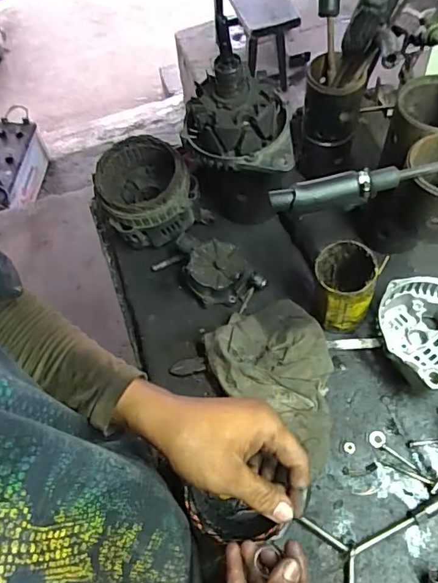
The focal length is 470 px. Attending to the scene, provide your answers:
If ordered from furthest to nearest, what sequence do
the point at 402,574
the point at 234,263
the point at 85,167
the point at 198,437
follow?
1. the point at 85,167
2. the point at 234,263
3. the point at 402,574
4. the point at 198,437

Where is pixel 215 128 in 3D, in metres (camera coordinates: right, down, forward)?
(-0.003, -0.200, 0.603)

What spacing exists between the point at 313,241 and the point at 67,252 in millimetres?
1523

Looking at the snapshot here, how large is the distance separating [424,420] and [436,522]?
0.389 ft

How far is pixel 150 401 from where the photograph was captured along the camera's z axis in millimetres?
370

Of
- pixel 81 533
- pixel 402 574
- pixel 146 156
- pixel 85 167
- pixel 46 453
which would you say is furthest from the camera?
pixel 85 167

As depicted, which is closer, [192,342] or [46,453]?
[46,453]

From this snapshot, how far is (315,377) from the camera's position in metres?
0.601

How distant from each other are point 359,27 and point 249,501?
506 millimetres

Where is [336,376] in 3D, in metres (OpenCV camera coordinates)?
(0.156, 0.113, 0.612)

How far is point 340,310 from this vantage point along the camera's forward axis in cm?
58.8

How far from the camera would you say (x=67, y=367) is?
15.52 inches

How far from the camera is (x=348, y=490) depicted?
541mm

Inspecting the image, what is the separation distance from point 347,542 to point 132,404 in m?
0.321

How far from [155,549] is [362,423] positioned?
0.320 metres

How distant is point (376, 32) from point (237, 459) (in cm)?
48.9

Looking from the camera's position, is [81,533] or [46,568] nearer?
[46,568]

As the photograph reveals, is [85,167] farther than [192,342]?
Yes

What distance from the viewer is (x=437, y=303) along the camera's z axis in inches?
23.96

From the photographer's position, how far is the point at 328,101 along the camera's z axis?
2.158 ft

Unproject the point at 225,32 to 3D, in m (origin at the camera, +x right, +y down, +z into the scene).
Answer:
(0.008, -0.281, 0.540)

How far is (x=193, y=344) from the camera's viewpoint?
26.34 inches

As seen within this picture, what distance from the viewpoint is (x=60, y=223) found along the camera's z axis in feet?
6.764
